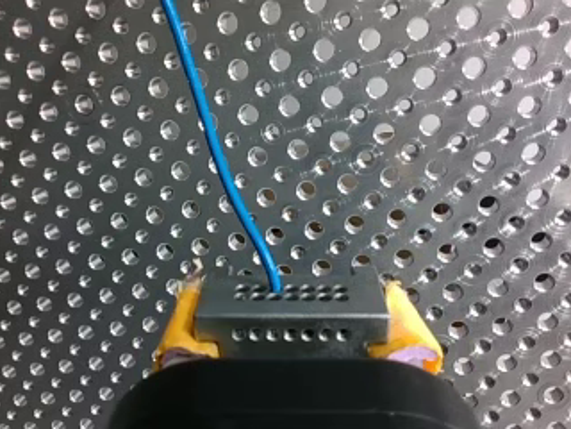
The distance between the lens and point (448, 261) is 0.25 m.
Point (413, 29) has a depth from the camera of 0.23 m.
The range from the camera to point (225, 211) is 0.27 m.
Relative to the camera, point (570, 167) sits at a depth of 0.23 m.
